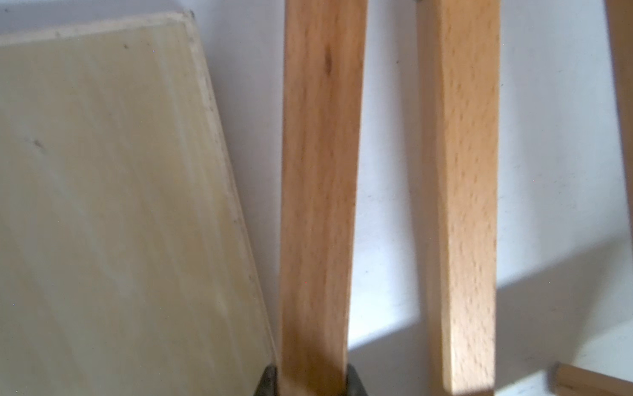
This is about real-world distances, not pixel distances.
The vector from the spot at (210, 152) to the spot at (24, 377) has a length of 8.1 centimeters.
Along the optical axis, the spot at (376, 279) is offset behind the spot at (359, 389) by 3.3 centimeters.
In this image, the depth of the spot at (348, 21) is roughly 7.2 centimeters.
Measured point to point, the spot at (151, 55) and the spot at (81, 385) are 9.3 centimeters apart.
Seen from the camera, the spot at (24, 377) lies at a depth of 7.7 centimeters.
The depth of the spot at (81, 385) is 8.1 centimeters.
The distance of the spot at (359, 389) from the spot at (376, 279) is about 4.1 centimeters.
